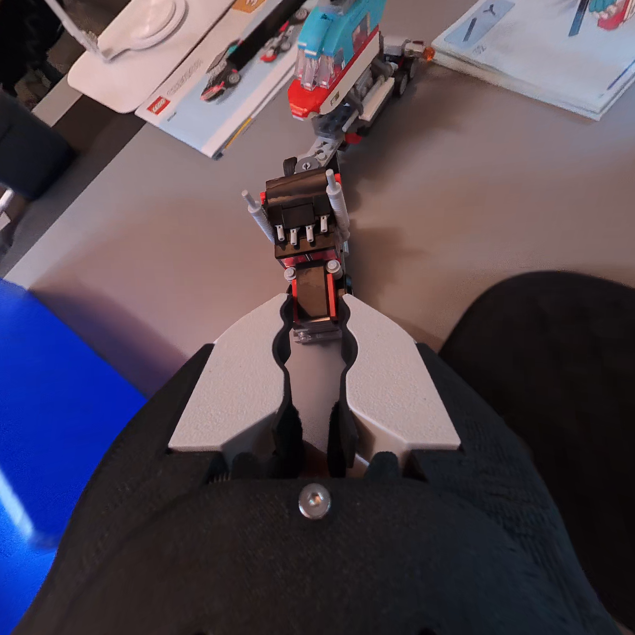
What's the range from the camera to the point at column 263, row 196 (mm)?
144mm
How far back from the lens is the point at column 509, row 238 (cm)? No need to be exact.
16cm
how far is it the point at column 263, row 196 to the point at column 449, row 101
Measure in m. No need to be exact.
0.16m
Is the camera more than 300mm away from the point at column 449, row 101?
no
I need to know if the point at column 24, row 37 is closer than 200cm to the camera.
yes
